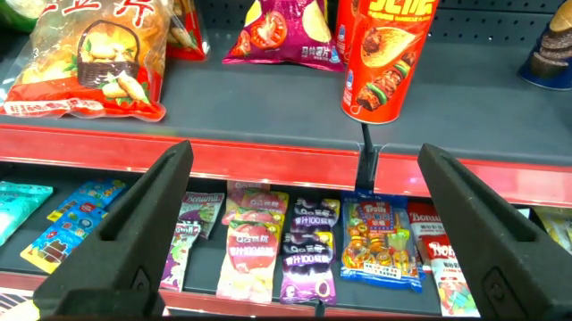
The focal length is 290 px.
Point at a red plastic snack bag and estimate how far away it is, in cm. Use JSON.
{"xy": [90, 77], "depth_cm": 30.9}
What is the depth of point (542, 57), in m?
0.392
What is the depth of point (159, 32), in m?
0.344
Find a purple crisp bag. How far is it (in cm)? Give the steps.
Position in the image: (308, 249)
Edges: (307, 234), (307, 300)
Span in the image = 300 - 234 = 66 px
True span ≈ 14.3 cm
Depth = focal length × true span / span in the image = 290 × 14.3 / 66 = 62.8 cm
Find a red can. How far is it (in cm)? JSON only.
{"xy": [391, 20], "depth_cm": 25.1}
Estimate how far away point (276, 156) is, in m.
0.291
